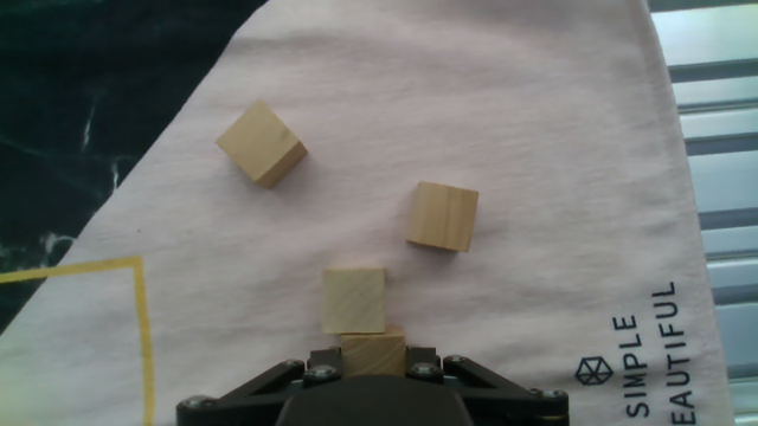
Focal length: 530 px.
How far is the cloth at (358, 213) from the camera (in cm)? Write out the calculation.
Physical size ≈ 31.4 cm
Endpoints: (96, 213), (697, 213)
Size in the image = 697 − 96 = 601 px
Depth = focal length × physical size / size in the image = 530 × 31.4 / 601 = 27.7 cm
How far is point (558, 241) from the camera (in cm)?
28.2
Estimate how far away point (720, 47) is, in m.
0.291
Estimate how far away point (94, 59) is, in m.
0.294
